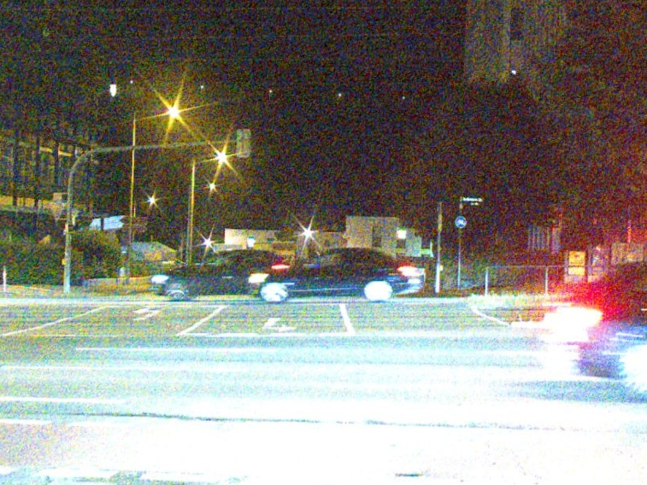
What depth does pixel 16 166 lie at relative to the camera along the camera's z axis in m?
64.6

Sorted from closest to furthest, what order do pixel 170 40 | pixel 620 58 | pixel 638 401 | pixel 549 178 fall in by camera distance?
pixel 638 401 → pixel 170 40 → pixel 549 178 → pixel 620 58

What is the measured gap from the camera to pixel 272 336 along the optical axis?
2358 centimetres

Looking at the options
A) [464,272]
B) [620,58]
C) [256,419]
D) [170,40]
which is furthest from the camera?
[620,58]

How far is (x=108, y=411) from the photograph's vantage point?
13143 mm

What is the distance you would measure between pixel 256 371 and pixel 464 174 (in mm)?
41404

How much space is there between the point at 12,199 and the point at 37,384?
5214 cm

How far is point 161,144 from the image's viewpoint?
173ft

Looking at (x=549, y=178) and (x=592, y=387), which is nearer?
(x=592, y=387)

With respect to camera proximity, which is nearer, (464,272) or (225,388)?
(225,388)

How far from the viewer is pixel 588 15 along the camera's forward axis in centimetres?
5229

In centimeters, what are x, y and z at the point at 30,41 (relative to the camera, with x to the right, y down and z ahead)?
(-1361, -895, 6560)

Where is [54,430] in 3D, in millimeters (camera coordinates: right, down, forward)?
(-2216, 1481, 11603)

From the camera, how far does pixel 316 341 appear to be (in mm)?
22341

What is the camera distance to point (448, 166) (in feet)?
192

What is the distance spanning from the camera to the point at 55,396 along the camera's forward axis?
1418cm

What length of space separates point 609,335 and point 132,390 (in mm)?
5107

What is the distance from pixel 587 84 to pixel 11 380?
4041 centimetres

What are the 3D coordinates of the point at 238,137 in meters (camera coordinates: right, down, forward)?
(-3.22, -3.80, 53.06)

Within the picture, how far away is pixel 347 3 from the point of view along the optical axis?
31256mm

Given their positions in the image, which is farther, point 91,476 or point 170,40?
point 170,40

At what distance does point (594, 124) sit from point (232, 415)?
40281mm

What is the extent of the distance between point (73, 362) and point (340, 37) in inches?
445
